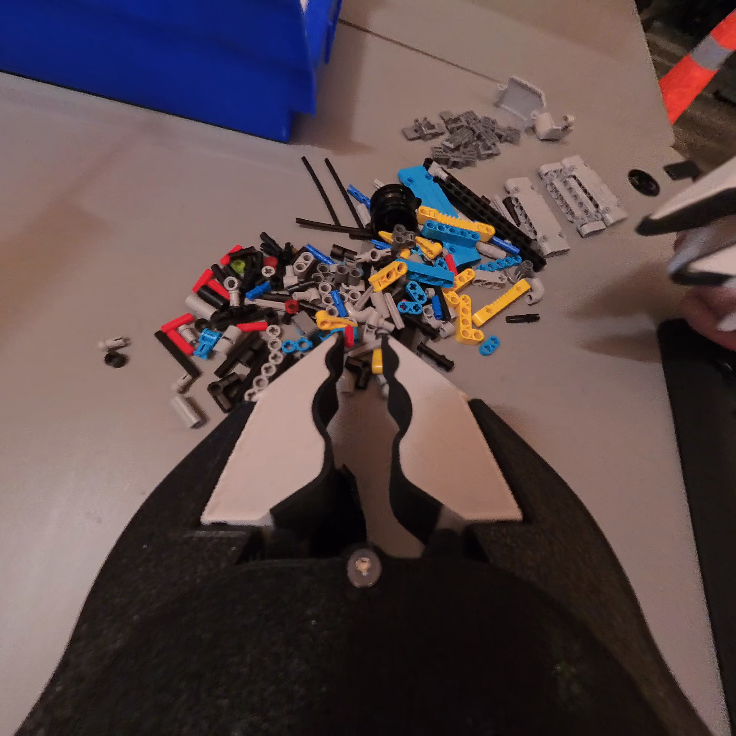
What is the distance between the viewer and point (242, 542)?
0.192ft

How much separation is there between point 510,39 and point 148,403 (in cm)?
50.2

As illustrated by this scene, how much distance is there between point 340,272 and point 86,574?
18.1 centimetres

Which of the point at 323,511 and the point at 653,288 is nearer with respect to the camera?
the point at 323,511

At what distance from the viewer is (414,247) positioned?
20.7 centimetres

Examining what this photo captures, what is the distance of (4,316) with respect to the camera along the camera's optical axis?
150 millimetres

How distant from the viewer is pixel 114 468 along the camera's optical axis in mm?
138

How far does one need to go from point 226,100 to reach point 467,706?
286mm

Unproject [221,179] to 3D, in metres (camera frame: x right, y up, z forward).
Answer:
(-0.096, 0.123, 0.202)

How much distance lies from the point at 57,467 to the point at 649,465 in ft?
1.045

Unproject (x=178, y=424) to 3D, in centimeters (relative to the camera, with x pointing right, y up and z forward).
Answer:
(-9.2, -2.7, 15.0)

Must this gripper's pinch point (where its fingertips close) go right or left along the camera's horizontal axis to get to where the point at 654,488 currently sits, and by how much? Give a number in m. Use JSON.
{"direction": "right", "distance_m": 0.176}

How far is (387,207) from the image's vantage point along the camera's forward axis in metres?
0.189

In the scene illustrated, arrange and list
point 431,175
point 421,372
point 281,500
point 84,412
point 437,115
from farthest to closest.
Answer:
point 437,115 > point 431,175 > point 84,412 > point 421,372 > point 281,500

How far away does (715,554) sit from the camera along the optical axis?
0.174 meters

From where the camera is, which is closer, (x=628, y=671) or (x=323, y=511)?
(x=628, y=671)

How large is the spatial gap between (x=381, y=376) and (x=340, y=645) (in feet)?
0.436

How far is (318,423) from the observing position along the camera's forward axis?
0.087 metres

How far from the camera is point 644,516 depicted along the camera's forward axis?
0.182 metres

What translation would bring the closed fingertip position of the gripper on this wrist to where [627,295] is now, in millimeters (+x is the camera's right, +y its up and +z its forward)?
(203, 42, 89)

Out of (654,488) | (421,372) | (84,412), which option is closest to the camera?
(421,372)

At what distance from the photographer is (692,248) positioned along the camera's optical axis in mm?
143

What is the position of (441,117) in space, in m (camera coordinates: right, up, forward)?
(0.064, 0.219, 0.270)

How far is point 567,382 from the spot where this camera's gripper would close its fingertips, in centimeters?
14.3

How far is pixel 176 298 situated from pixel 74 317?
0.155 ft

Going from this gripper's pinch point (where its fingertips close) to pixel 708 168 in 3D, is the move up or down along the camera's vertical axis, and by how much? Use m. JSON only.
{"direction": "up", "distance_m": 1.082}

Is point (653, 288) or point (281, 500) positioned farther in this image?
point (653, 288)
